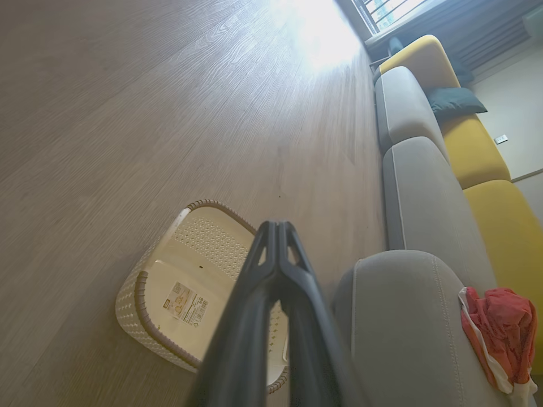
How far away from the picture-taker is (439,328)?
1.885 ft

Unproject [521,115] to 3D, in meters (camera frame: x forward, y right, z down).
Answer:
(2.261, 2.211, -0.780)

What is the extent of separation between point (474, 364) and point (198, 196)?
68.3 centimetres

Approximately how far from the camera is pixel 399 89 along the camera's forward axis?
2.165m

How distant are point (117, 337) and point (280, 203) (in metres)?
0.545

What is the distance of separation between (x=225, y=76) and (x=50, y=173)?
2.021 feet

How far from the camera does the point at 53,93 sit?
498mm

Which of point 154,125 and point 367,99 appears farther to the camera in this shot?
point 367,99

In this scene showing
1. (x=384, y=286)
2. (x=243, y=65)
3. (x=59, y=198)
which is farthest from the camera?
(x=243, y=65)

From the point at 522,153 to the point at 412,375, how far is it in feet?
7.731

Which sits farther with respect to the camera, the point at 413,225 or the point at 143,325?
the point at 413,225

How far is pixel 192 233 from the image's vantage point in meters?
0.524

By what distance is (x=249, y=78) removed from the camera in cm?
99.9

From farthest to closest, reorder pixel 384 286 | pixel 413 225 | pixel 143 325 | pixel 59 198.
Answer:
1. pixel 413 225
2. pixel 384 286
3. pixel 59 198
4. pixel 143 325

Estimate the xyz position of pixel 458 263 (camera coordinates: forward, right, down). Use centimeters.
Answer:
(102.8, 71.8, 23.1)

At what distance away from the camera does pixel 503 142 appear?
220.9 centimetres

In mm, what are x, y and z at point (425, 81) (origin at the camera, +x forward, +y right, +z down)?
(2540, 1477, -1179)

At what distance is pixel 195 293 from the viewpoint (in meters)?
0.549

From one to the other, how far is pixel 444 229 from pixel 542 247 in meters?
0.763

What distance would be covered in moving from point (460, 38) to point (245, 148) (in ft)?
11.726

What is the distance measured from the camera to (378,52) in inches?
123.73

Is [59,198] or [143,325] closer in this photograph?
[143,325]

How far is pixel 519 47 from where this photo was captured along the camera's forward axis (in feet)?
9.386
